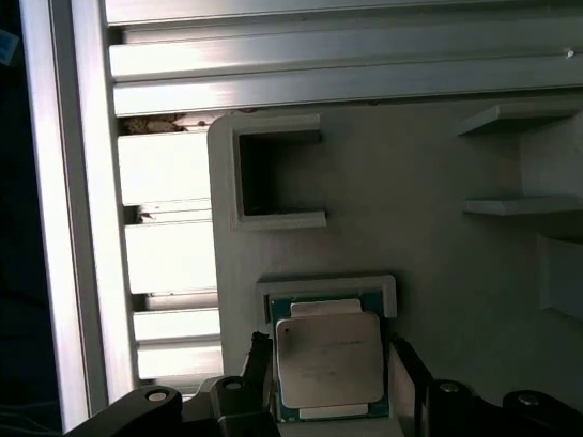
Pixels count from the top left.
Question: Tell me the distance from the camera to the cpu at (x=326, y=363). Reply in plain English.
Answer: 171 millimetres, roughly.

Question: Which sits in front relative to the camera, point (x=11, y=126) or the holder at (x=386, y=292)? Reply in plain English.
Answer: The holder at (x=386, y=292), I think.

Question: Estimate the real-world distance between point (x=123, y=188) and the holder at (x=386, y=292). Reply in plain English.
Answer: 123 millimetres

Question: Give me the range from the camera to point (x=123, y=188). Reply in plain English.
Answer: Point (x=123, y=188) sits about 192 millimetres away.

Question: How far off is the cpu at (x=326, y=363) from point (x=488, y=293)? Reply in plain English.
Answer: 77 millimetres

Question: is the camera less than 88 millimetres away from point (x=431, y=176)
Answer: No.

